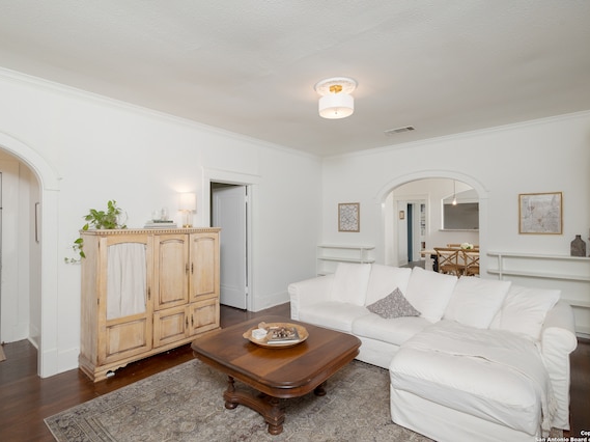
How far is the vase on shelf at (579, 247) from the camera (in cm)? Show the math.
Endpoints: (578, 234), (578, 257)
Physical size: about 28.7 cm
Apparent size = 257 - 234 = 23 px
Focal length: about 320 px
Distance = focal length * physical size / apparent size = 320 * 28.7 / 23 = 399.3 cm
